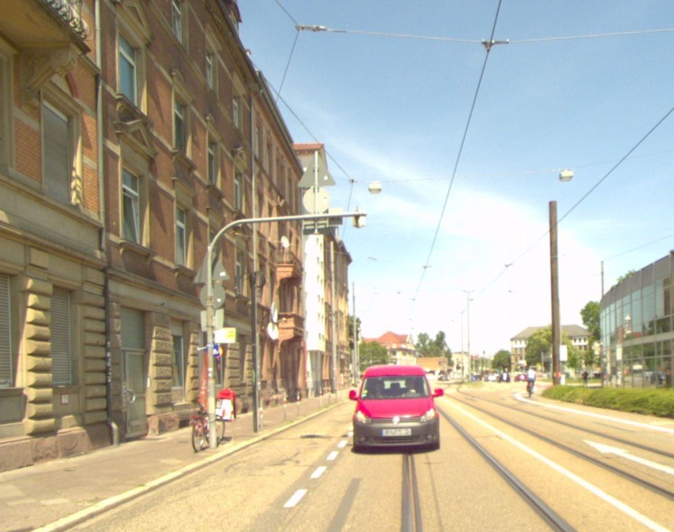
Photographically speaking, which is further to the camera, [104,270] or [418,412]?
[104,270]

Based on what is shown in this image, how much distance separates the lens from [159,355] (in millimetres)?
15860

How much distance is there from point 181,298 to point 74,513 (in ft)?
34.5

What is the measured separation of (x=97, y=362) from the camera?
12.7m

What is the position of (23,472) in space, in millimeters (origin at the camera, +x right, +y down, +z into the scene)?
(-5341, 3572, 9871)

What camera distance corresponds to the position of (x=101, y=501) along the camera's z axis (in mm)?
7701

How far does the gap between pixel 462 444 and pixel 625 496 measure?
615 centimetres

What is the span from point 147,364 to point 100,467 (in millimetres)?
4924

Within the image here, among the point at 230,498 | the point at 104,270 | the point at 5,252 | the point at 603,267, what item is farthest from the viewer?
the point at 603,267

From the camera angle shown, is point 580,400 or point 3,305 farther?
point 580,400

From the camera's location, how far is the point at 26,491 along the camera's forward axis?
28.2 ft

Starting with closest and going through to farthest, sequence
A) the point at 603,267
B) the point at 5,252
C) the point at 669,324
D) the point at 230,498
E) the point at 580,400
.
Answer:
the point at 230,498, the point at 5,252, the point at 580,400, the point at 669,324, the point at 603,267

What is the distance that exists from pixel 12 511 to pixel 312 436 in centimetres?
916

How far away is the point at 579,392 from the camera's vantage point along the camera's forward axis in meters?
26.1

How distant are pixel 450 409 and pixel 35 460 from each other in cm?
1753

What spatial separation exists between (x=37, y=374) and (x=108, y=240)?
4048 millimetres

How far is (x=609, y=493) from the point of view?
6.71 m

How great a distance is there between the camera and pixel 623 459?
30.3 ft

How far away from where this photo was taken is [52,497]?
8051 mm

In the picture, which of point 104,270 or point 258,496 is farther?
point 104,270

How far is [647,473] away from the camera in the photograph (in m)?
7.88

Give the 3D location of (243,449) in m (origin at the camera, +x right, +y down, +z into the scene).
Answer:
(-2.16, 4.28, 12.93)

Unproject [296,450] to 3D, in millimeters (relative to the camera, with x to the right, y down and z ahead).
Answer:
(-914, 4295, 12757)
